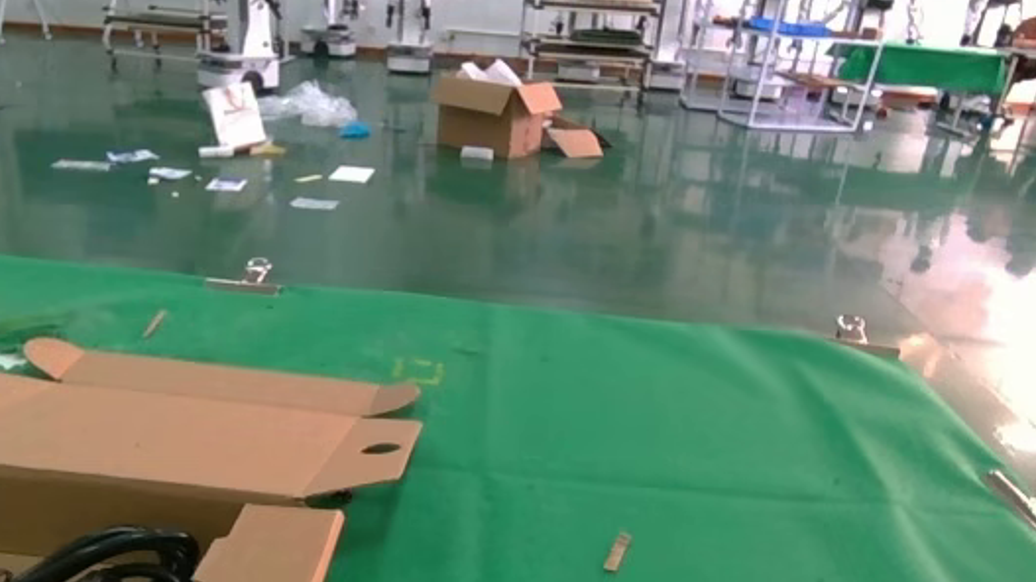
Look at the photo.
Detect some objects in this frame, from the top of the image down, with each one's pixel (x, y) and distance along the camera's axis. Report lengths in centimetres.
- clear plastic bag: [309, 103]; 460.8 cm
- small cardboard scrap: [234, 111]; 378.2 cm
- open cardboard box: [508, 120]; 393.7 cm
- metal binder clip: [256, 278]; 78.5 cm

